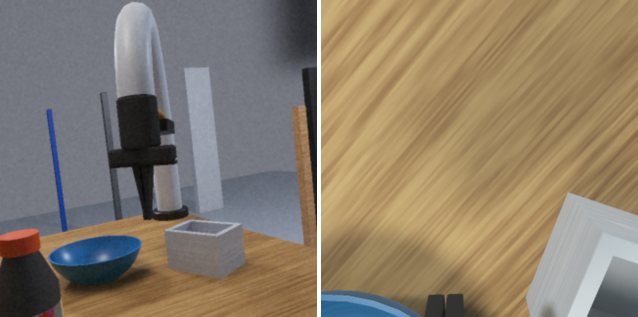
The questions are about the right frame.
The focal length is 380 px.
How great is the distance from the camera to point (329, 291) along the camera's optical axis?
0.584 feet

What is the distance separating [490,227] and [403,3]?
4.95 inches

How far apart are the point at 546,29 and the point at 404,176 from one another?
0.107m

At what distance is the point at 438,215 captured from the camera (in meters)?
0.211

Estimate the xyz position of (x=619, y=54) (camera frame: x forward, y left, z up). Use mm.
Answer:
(195, -72, 53)

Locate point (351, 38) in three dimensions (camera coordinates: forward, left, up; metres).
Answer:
(0.192, 0.064, 0.061)

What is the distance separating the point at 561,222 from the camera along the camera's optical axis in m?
0.203

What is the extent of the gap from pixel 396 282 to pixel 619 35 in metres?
0.181

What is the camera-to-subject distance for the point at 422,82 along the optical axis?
7.75 inches

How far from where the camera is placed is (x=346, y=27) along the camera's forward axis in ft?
0.627

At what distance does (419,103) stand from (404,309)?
0.334 ft

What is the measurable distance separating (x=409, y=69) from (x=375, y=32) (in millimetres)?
24

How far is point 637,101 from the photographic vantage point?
0.200 metres

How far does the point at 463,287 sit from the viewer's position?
21.9cm

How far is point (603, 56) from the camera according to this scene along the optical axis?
0.195m

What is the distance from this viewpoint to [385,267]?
216 millimetres

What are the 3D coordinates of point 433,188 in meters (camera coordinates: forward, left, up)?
(0.208, 0.025, -0.016)

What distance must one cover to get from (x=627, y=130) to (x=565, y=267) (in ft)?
0.264
